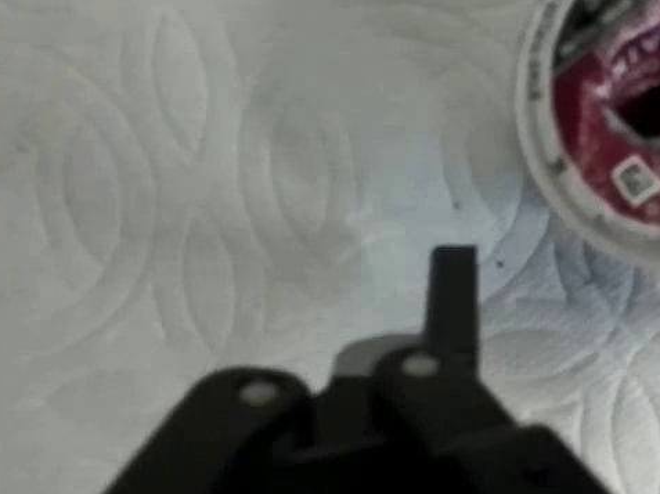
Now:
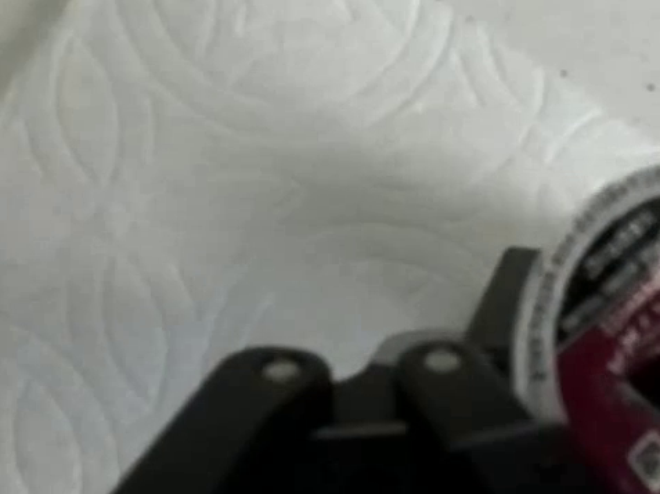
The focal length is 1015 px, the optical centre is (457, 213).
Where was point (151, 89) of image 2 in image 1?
out of view
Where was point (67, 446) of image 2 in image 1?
[108, 187]
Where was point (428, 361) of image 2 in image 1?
on the gripper
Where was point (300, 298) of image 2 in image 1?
[338, 70]
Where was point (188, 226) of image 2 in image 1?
out of view
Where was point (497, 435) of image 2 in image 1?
on the gripper
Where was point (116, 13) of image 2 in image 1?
out of view
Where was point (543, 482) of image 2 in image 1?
on the gripper
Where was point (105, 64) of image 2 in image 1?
out of view
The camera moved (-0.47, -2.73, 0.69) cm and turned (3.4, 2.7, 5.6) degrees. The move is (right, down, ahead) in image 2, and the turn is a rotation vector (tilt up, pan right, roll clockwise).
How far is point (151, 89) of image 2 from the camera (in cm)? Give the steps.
In image 1: out of view, so can't triangulate
Depth by eye ~ 17.8 cm
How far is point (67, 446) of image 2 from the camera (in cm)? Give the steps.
In image 1: (108, 187)
Lens distortion: small
With the camera's turn undone = (108, 187) rotated by (-3.4, -2.7, -5.6) degrees = (55, 284)
Parallax in y = 284 - 446 = -162 px
Pixels from centre = 284 - 213 = 71 px
Depth = (focal length * move down - pixels from centre * move ahead) / parallax = (1015 * (-2.73) - 71 * 0.69) / (-162) = (-2770.95 - 48.99) / (-162) = -2819.94 / (-162) = 17.4 cm
